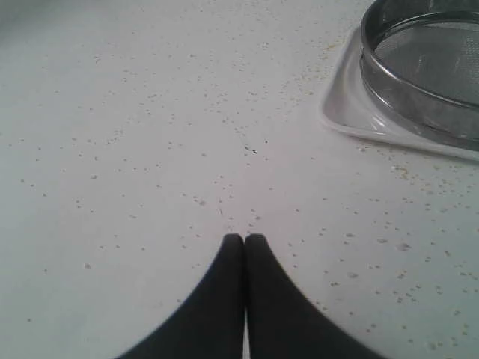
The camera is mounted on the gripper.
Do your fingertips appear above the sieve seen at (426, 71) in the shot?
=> no
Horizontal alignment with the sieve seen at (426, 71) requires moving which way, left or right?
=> right
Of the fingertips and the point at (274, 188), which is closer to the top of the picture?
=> the point at (274, 188)
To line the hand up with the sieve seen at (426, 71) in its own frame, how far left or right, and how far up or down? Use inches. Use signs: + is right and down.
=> (7.0, -1.2)
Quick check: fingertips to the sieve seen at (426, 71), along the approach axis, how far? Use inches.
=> 10.2
